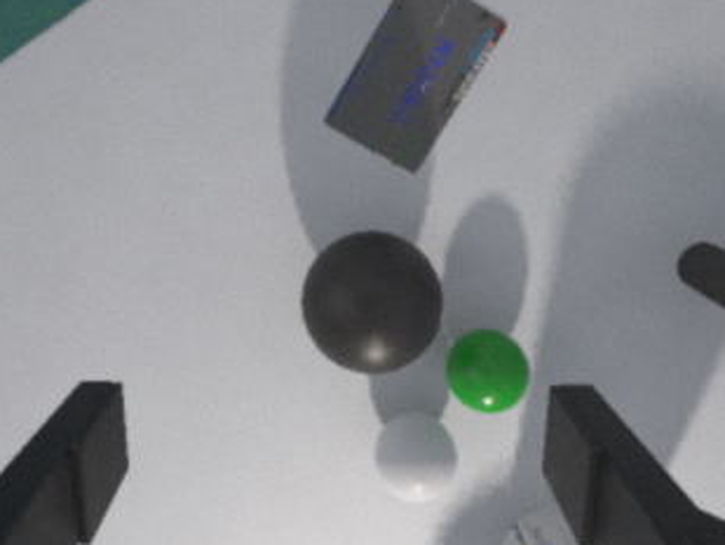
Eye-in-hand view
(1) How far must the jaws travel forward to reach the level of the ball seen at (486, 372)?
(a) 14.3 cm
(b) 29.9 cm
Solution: (a) 14.3 cm
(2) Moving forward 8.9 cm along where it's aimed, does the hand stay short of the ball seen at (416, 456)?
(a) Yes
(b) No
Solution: (a) Yes
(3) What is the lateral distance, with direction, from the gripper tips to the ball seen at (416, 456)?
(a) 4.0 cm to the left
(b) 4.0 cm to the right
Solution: (b) 4.0 cm to the right
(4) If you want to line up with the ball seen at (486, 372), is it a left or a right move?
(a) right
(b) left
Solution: (a) right
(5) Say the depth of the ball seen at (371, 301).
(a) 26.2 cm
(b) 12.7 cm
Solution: (a) 26.2 cm
